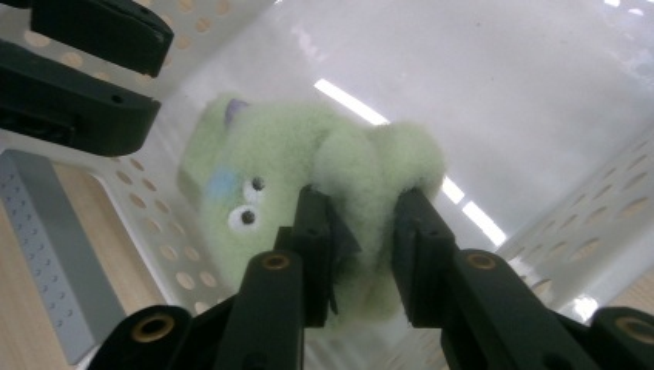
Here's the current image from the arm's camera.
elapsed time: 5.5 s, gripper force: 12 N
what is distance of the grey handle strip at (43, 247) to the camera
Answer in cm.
It's roughly 10.2 centimeters from the lens.
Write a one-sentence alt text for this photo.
A black gripper holds a fuzzy light green plush toy in a white plastic basket with holes in its sides.
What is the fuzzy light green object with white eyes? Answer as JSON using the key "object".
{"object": "plush toy"}
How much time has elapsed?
The elapsed time is 5.5 s.
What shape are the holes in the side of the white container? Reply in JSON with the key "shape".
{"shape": "round"}
